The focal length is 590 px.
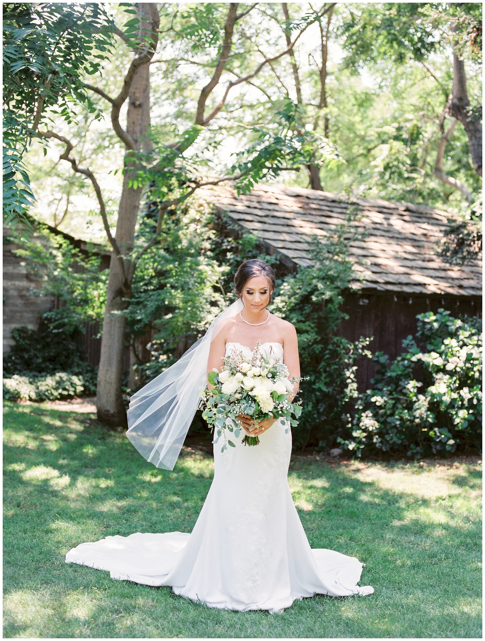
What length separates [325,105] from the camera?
17.8m

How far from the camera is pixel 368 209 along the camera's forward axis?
12734 millimetres

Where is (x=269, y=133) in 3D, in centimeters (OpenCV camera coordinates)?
(35, -243, 761)

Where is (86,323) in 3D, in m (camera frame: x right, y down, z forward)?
(-3.85, 0.09, 14.44)

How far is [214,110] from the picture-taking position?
956cm

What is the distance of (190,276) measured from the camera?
834 centimetres

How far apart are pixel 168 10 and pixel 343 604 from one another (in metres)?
12.6

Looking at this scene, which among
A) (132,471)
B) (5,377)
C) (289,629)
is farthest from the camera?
(5,377)

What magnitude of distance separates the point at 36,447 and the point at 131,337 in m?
2.77

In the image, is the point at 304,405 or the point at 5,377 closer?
the point at 304,405

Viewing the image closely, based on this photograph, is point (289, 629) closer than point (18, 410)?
Yes

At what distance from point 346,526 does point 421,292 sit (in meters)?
4.91

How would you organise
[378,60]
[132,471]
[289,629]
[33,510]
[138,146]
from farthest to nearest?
[378,60]
[138,146]
[132,471]
[33,510]
[289,629]

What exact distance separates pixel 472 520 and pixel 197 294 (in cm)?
442

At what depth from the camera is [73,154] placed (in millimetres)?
21141

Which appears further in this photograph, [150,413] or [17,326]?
[17,326]

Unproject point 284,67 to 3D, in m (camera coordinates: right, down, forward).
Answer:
(1.35, -8.22, 19.00)

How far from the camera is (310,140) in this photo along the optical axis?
8.31 meters

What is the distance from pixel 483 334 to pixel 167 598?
237 inches

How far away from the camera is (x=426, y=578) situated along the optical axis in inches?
179

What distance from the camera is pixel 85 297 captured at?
12570 mm

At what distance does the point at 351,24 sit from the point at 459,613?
519 inches

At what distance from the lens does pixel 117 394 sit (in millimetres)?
10094
